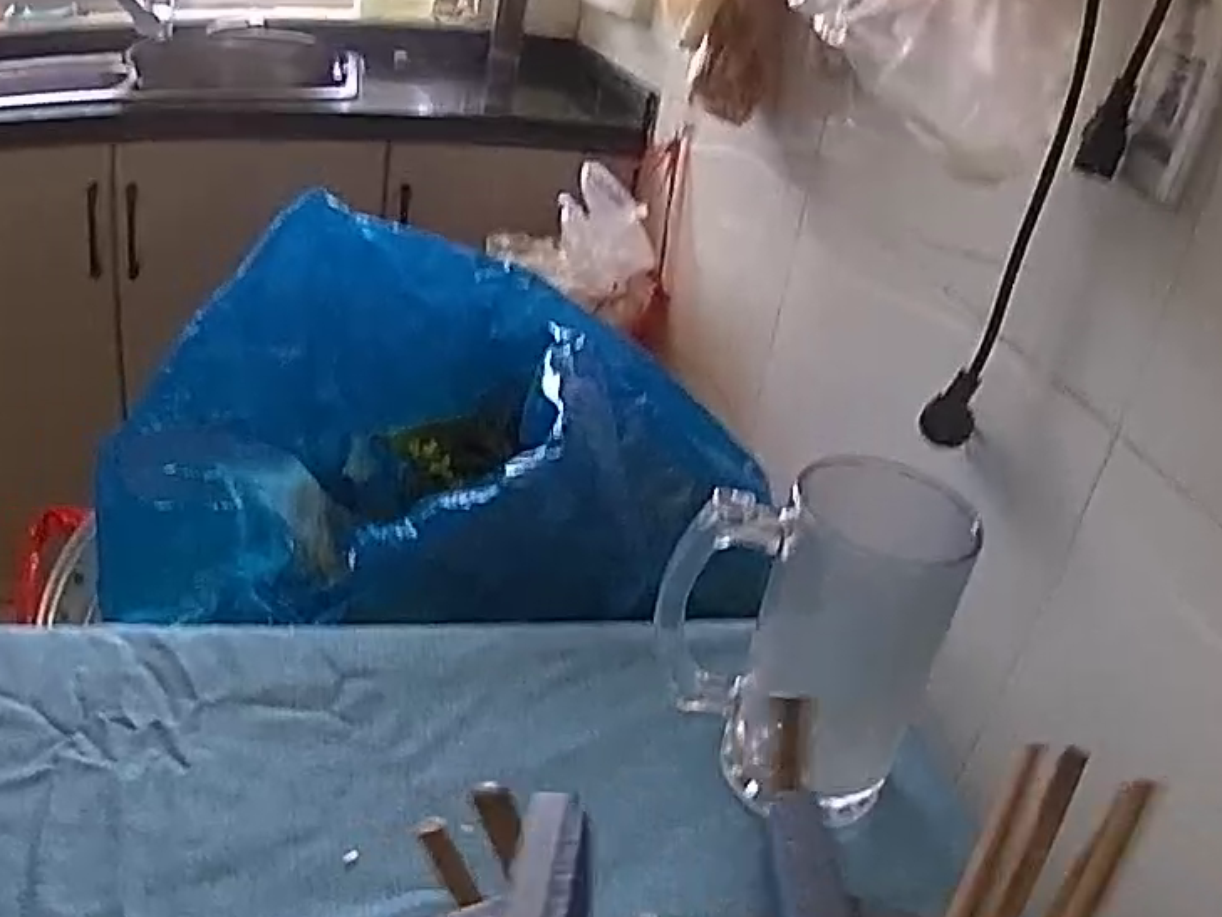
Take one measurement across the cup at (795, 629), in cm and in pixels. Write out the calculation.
True span ≈ 16.4 cm
Endpoints: (734, 788), (863, 457)
Span in pixels = √((863 − 734)² + (788 − 457)²) = 355 px
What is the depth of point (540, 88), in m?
1.448
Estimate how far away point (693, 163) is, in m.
1.139
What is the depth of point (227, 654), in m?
0.467
